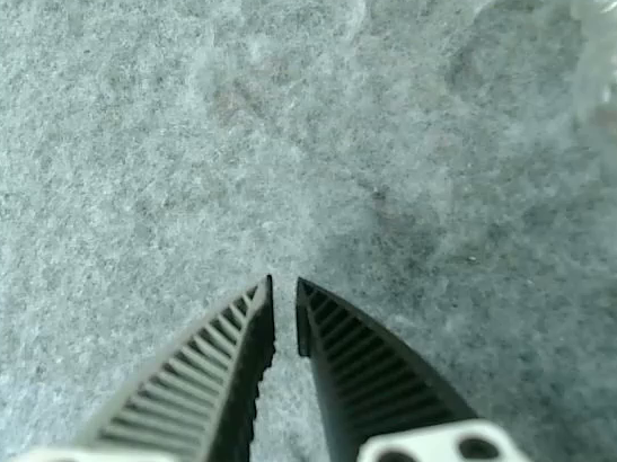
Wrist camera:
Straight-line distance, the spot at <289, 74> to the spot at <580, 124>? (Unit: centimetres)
The distance from the spot at <289, 74> to the spot at <580, 124> is 7.9 centimetres.
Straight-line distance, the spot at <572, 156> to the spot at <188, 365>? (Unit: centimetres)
The distance from the spot at <572, 156> to the spot at <188, 365> is 10.0 centimetres.
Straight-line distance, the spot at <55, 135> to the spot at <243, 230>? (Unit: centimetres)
The distance from the spot at <55, 135> to the spot at <243, 230> is 7.8 centimetres.
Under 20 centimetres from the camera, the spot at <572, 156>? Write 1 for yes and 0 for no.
1
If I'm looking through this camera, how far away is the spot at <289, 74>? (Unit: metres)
Seen from the camera, the spot at <289, 74> lies at a depth of 0.148 metres.
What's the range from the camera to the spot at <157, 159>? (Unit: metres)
Looking through the camera, the spot at <157, 159> is about 0.159 metres away.
